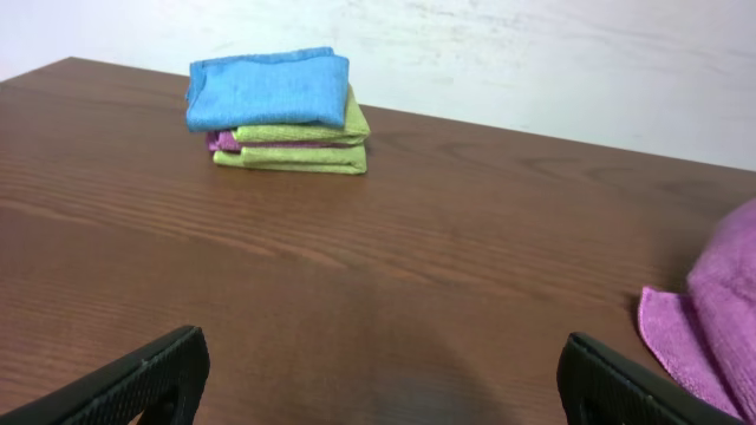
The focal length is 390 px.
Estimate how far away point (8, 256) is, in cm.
29.4
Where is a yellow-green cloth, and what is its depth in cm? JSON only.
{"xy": [321, 159], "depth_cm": 42.9}
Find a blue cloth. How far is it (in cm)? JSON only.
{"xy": [281, 87], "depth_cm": 40.8}
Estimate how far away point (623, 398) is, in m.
0.071
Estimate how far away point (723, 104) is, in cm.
58.3
